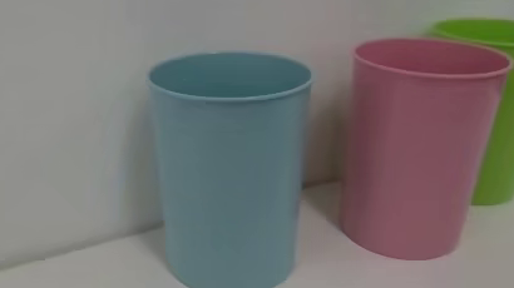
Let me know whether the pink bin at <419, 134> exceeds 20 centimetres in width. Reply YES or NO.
NO
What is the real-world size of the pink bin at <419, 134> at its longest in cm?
It's about 26.9 centimetres long.
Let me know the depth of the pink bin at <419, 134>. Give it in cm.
The pink bin at <419, 134> sits about 50.8 centimetres away.
